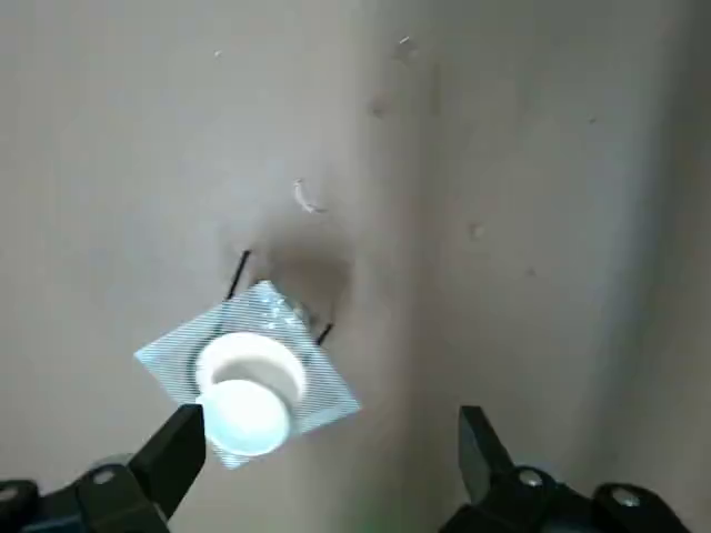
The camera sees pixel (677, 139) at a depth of 38.5 centimeters.
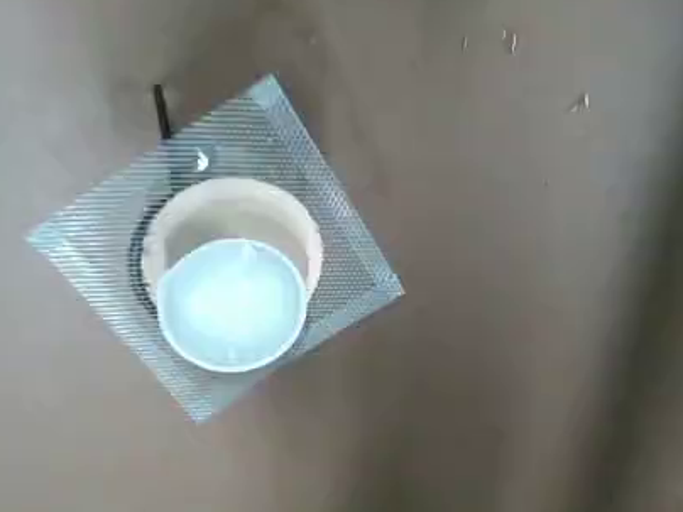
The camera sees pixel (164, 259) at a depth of 30.0 centimeters.
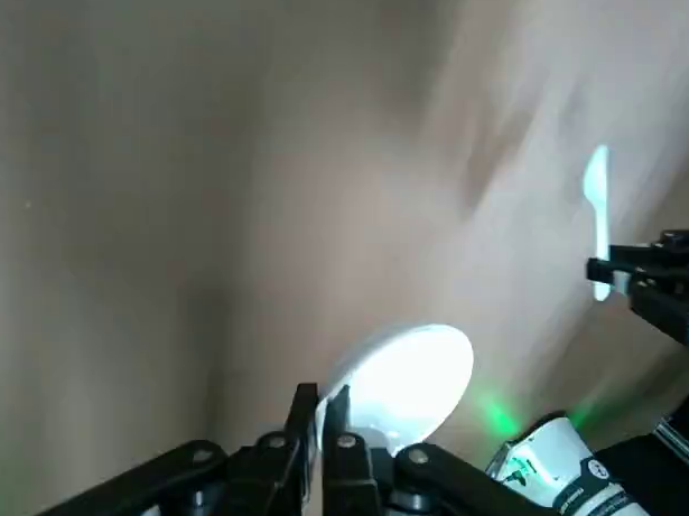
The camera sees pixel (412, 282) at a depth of 47.4 centimeters.
